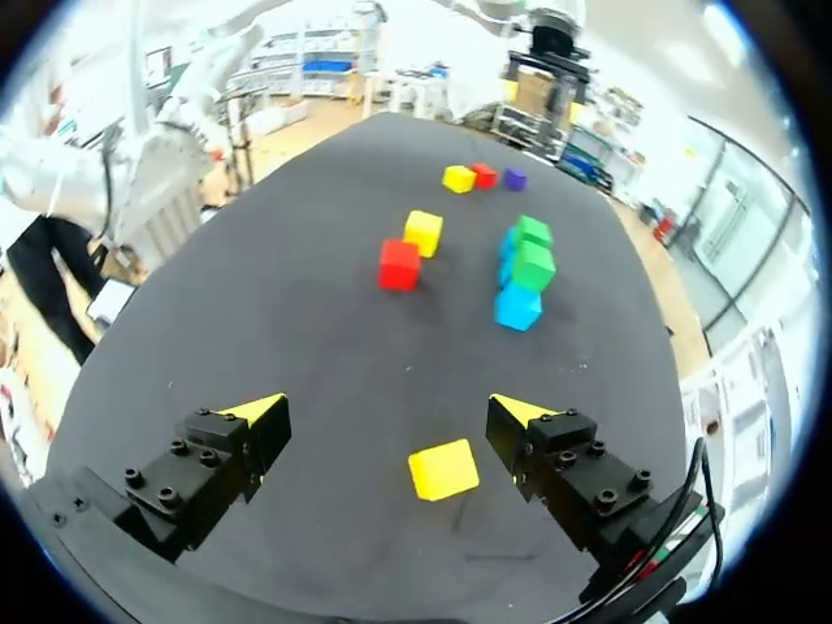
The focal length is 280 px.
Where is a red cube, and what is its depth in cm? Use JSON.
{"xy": [399, 260], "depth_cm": 21.8}
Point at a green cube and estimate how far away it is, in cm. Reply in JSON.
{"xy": [533, 269], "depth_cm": 20.4}
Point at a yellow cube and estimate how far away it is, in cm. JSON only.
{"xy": [443, 471], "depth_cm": 12.6}
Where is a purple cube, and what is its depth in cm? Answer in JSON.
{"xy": [512, 178], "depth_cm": 40.9}
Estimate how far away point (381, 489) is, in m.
0.14
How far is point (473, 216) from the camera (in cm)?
33.4
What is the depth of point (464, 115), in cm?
325.0
